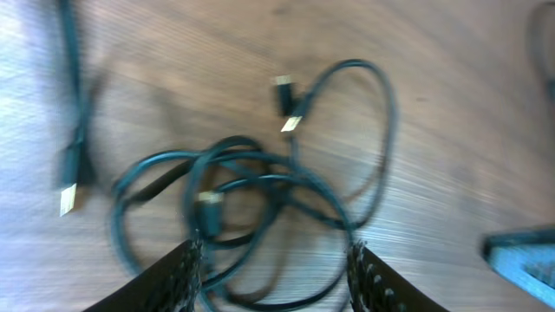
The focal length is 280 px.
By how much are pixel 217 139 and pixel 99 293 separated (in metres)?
0.107

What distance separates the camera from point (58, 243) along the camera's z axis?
5.57 inches

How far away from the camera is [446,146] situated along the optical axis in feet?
1.040

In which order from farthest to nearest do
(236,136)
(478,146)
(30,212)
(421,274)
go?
(478,146) > (421,274) > (236,136) > (30,212)

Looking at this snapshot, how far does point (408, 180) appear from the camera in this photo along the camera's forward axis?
0.281m

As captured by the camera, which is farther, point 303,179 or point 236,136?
point 303,179

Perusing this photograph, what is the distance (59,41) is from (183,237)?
4.94 inches

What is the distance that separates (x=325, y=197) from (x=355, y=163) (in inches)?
1.73

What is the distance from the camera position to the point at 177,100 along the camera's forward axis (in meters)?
0.173

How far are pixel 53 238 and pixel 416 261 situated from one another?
29.9 centimetres

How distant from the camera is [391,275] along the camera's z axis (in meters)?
0.070

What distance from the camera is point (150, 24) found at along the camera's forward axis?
166 millimetres

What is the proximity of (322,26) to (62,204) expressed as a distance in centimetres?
21.7

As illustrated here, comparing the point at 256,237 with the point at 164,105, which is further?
the point at 256,237

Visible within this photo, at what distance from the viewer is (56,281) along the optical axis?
0.141m

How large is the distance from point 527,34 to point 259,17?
48.1 centimetres

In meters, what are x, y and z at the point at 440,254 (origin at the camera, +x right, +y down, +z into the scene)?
(0.177, 0.107, 0.305)

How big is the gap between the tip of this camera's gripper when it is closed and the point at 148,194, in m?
0.101

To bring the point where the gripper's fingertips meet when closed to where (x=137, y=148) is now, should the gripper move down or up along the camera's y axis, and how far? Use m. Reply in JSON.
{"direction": "up", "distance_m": 0.038}

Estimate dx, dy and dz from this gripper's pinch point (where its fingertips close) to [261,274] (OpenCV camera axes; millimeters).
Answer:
(-11, 49, 103)

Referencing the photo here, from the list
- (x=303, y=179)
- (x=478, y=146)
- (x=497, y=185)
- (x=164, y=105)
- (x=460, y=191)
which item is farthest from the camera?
(x=497, y=185)

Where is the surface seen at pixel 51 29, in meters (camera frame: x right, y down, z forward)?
(-0.116, -0.065, 0.142)

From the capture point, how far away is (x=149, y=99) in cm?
16.5

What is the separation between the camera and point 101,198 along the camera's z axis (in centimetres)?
15.1

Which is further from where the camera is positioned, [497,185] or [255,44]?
[497,185]

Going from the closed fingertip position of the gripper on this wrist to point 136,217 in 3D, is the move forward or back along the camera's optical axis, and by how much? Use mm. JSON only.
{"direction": "forward", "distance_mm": 64}

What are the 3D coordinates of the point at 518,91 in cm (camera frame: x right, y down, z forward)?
(36.0, -9.8, 41.7)
